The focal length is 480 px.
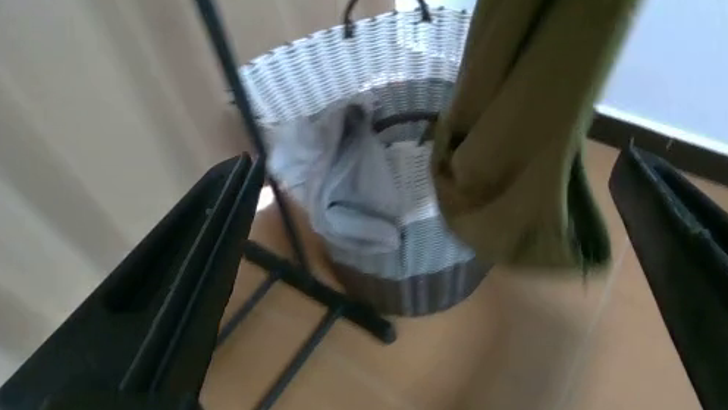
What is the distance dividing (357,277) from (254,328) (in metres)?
0.249

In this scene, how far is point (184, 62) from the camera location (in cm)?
85.9

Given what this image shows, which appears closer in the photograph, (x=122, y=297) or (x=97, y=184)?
(x=122, y=297)

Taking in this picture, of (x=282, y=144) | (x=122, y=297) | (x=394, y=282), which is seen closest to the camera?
(x=122, y=297)

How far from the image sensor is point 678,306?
0.139 metres

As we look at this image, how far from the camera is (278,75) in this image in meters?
0.792

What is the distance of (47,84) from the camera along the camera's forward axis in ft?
2.319

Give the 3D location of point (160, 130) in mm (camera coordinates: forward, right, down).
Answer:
(876, -359, -134)

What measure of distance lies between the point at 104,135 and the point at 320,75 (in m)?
0.360

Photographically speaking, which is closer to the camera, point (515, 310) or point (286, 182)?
point (286, 182)

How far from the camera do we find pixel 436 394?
0.820 meters

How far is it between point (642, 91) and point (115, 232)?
3.673 feet

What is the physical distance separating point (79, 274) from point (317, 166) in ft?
1.824

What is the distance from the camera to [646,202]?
0.157 meters

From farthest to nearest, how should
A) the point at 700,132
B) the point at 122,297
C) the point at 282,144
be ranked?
the point at 700,132 > the point at 282,144 > the point at 122,297

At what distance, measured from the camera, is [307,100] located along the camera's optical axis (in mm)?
840

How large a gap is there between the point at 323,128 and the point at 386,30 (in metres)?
0.345

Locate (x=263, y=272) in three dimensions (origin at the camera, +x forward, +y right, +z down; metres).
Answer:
(1.004, -0.203, 0.135)

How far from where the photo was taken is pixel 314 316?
36.68 inches

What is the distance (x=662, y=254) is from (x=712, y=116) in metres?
1.049

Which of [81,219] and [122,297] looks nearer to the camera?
[122,297]

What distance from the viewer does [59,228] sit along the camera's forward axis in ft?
2.621

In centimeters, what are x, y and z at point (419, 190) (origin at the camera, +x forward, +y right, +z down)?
(63.5, 7.3, -2.1)
